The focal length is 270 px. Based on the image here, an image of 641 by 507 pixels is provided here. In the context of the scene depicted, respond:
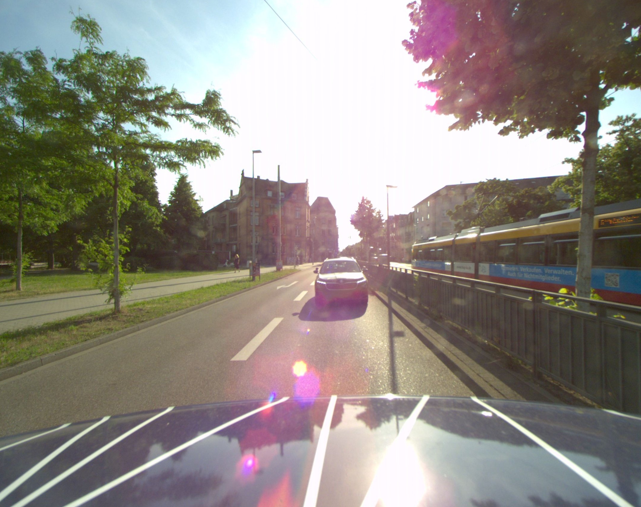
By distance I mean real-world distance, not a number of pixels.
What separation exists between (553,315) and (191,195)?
38047mm

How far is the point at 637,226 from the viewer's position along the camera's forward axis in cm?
714

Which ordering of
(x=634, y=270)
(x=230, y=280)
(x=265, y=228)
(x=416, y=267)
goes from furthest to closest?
(x=265, y=228)
(x=416, y=267)
(x=230, y=280)
(x=634, y=270)

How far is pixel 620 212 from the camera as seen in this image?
25.5ft

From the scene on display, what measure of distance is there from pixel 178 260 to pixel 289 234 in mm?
25763

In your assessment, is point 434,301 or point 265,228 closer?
point 434,301

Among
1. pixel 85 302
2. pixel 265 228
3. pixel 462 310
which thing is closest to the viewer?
pixel 462 310

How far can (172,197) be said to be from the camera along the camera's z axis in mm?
35812

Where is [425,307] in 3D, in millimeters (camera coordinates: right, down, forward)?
(2600, 1327, 6551)

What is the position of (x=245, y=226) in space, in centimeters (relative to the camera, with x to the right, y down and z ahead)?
(-1449, -523, 5395)

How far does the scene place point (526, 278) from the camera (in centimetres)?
1149

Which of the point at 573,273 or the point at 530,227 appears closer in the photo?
the point at 573,273

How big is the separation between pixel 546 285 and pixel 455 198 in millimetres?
54679

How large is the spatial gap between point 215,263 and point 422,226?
54.5 m

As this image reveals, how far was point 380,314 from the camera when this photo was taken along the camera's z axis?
7702 millimetres

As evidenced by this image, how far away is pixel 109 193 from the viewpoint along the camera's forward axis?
7.24 m

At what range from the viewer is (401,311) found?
752cm

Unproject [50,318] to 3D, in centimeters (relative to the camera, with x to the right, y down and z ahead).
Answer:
(-718, 174, 764)

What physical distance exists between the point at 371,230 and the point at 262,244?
116 feet

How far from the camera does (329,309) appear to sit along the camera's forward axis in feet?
29.3

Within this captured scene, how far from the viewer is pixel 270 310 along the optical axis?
9.18 metres

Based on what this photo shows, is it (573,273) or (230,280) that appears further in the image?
(230,280)

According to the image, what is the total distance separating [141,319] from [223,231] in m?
64.5
